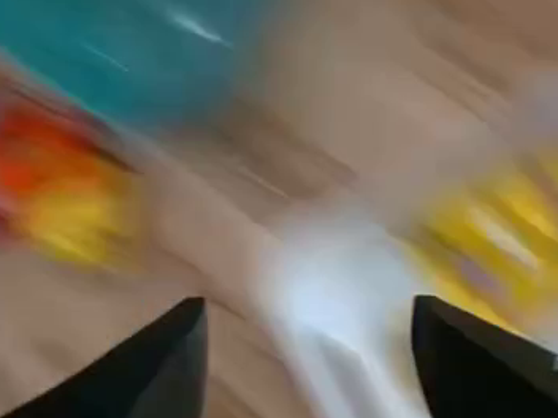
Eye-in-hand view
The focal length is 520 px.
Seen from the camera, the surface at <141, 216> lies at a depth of 324 millimeters.
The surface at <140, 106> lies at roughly 319 millimeters from the camera.
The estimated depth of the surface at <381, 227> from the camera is 256 millimeters.
